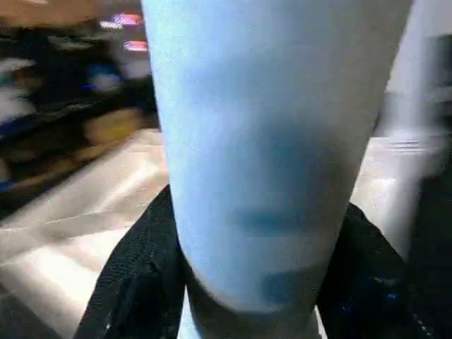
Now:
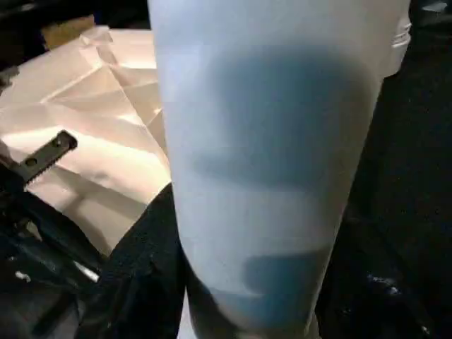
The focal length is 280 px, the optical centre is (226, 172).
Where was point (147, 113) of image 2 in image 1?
hidden
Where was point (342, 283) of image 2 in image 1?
on the gripper
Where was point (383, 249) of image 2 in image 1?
on the gripper
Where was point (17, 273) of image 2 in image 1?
out of view
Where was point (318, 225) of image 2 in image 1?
on the gripper
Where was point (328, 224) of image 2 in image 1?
on the gripper
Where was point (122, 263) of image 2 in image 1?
on the gripper
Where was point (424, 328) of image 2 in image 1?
on the gripper
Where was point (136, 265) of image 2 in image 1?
on the gripper
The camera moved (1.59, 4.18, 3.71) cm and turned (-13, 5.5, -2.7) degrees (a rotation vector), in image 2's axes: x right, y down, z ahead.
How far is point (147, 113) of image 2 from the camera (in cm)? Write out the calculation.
Same point in image 1: hidden, so can't triangulate
Depth ~ 33.5 cm
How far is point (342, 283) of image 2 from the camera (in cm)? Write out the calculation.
Same point in image 1: it moves with the camera, so can't triangulate
Depth ~ 6.8 cm
